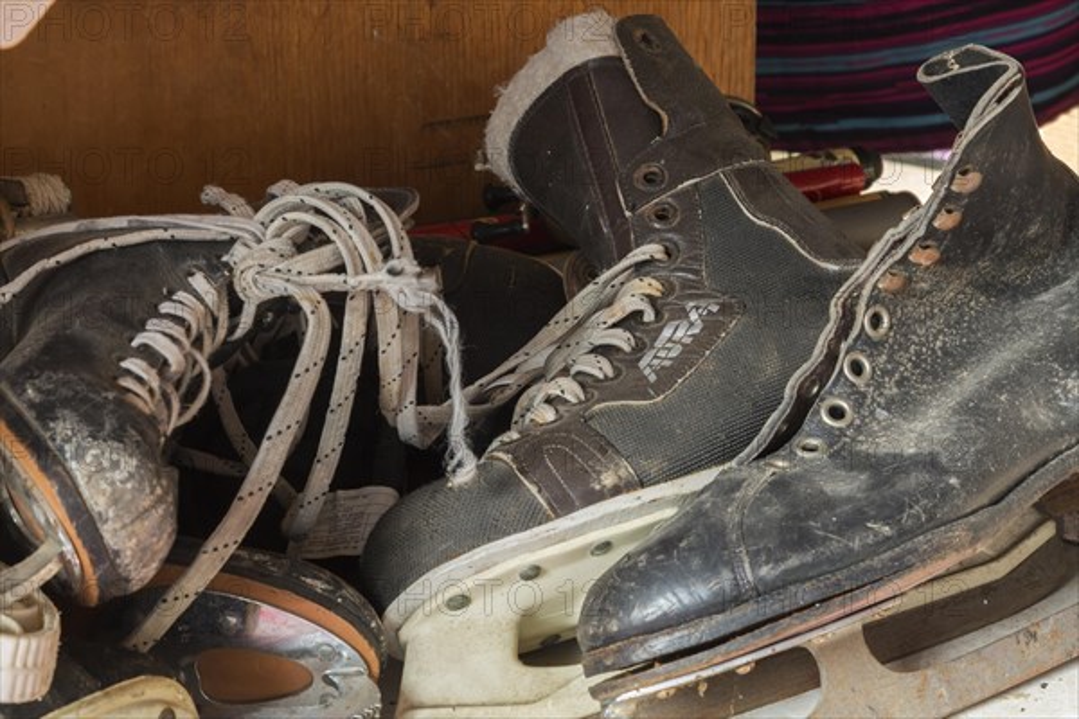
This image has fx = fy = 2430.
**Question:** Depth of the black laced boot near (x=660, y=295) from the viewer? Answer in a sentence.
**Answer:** The depth is 104.8 cm.

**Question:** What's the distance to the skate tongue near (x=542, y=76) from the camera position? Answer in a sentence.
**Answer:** Its depth is about 112.0 cm.

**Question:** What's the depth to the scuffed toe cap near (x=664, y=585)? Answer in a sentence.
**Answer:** The camera is 92.9 cm from the scuffed toe cap near (x=664, y=585).

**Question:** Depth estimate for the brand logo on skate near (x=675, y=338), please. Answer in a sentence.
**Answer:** The camera is 102.5 cm from the brand logo on skate near (x=675, y=338).

